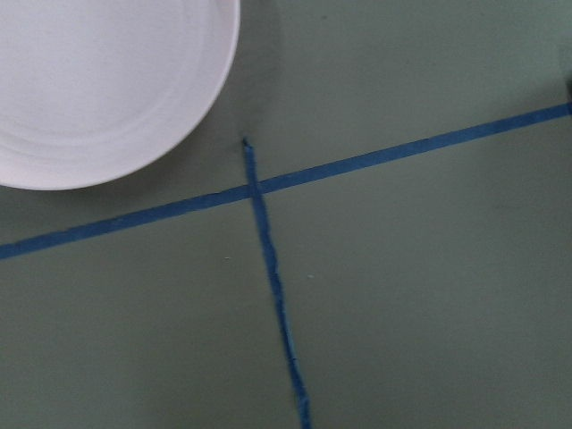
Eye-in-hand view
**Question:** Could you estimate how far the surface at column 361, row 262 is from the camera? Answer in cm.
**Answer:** 32.3 cm

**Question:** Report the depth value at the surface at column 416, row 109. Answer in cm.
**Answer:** 32.3 cm

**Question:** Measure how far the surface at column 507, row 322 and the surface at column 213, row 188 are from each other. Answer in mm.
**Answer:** 262 mm

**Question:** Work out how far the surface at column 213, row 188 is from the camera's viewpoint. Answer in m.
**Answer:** 0.305 m

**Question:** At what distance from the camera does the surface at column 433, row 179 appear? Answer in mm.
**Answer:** 328 mm

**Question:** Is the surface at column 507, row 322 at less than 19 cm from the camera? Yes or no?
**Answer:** no

